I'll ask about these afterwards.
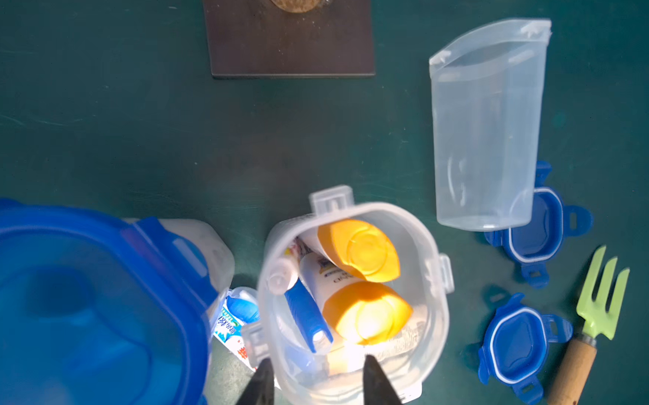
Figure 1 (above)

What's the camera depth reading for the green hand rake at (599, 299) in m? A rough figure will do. ~0.30 m
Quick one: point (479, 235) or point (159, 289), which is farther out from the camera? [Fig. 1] Point (479, 235)
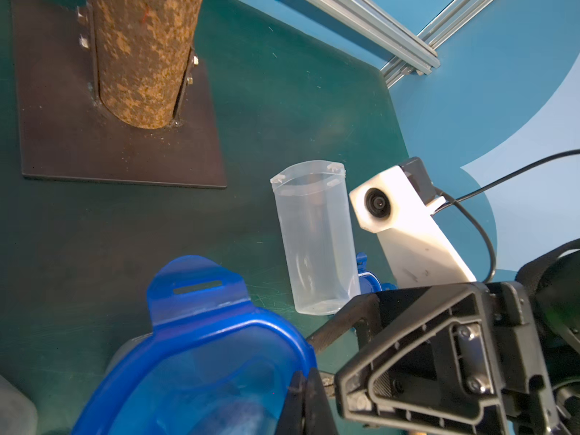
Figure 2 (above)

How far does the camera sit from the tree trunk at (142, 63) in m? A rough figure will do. ~0.17 m
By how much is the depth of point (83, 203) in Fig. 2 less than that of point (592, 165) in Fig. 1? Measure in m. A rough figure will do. 0.13 m
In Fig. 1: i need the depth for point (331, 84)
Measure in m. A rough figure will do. ~0.23 m
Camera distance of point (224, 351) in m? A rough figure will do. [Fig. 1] ~0.21 m
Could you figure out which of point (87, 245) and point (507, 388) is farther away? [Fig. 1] Point (507, 388)
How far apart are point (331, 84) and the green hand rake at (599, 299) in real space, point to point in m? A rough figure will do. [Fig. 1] ~0.40 m
